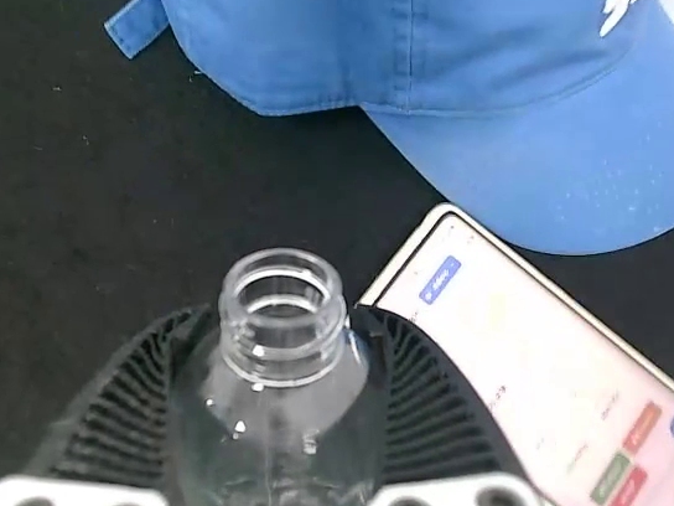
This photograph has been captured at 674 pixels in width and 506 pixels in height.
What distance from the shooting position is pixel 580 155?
0.245m

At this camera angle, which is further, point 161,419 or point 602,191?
point 602,191

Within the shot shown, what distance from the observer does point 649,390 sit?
0.245 metres

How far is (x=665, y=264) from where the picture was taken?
257 millimetres

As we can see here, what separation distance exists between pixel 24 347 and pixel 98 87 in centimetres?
11.2

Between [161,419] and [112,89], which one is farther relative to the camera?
[112,89]

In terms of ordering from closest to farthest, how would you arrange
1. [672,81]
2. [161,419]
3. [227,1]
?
[161,419] → [227,1] → [672,81]

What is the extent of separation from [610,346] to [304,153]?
155 mm

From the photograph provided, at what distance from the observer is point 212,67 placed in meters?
0.223

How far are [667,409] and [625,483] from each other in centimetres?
3.6

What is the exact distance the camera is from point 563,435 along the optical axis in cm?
23.7

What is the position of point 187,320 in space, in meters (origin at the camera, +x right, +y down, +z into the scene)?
(-0.033, 0.015, 0.122)

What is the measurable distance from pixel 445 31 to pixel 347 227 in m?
0.088

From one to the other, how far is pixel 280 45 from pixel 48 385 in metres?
0.158

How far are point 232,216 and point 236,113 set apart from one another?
4.6 cm

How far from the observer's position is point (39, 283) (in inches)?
8.69

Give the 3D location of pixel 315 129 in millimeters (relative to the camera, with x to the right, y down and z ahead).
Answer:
(-10, -55, 248)

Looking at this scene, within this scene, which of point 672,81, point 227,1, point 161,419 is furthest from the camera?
point 672,81

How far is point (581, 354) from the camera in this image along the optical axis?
9.59 inches

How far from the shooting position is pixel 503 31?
0.625 ft

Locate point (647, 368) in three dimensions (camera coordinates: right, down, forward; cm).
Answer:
(13.2, 4.9, 24.8)

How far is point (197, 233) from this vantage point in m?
0.233

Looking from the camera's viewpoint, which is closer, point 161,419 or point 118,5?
point 161,419
